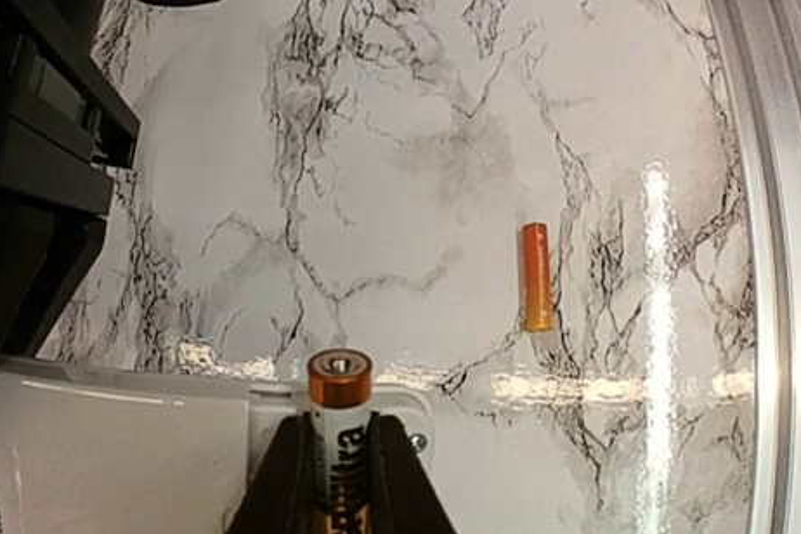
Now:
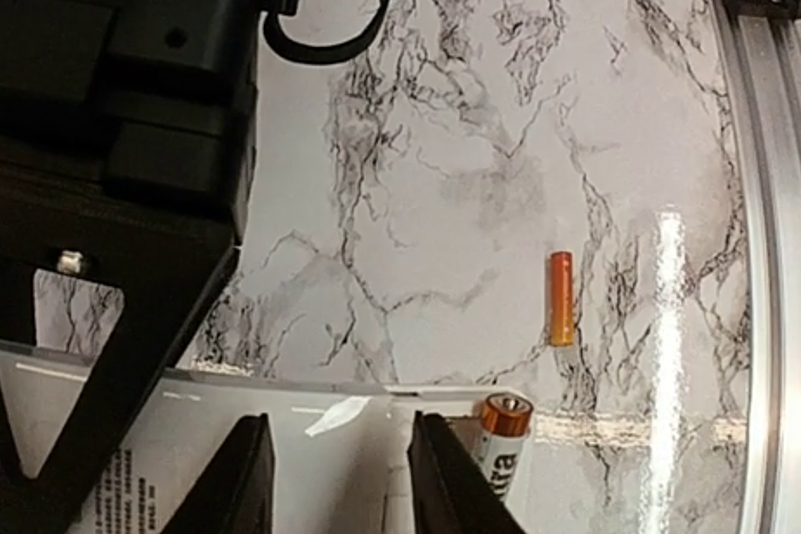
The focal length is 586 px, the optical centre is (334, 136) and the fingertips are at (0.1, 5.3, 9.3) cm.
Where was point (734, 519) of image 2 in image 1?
[743, 515]
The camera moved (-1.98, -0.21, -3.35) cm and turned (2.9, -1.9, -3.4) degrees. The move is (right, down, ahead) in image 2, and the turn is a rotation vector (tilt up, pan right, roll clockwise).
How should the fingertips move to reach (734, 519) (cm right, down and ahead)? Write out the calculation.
In image 1: (743, 515)
Lens distortion: large, but it mostly cancels out here
Corrected for the turn = (743, 515) rotated by (-2.9, 1.9, 3.4) degrees = (763, 595)
Disparity in y = 595 - 519 = 76 px
Pixels from centre = 595 - 136 = 459 px
Depth = (focal length * move down - pixels from centre * move ahead) / disparity = (586 * (-0.21) - 459 * (-3.35)) / 76 = (-123.06 - (-1537.65)) / 76 = 1414.59 / 76 = 18.6 cm
Right of the camera ~ 18.4 cm
Down from the camera ~ 17.6 cm
From the fingertips = (right, down, depth) - fingertips = (18.4, 17.6, 18.6) - (0.1, 5.3, 9.3) = (18.3, 12.3, 9.3) cm
Would the fingertips close on that exact spot? no
